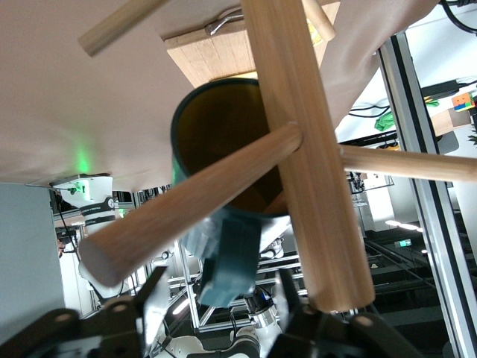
Prompt: How far to the side of the end effector does the crossing pegs located at (300, 151) lie? (in millimeters)
Response: Should be 33 mm to the right.

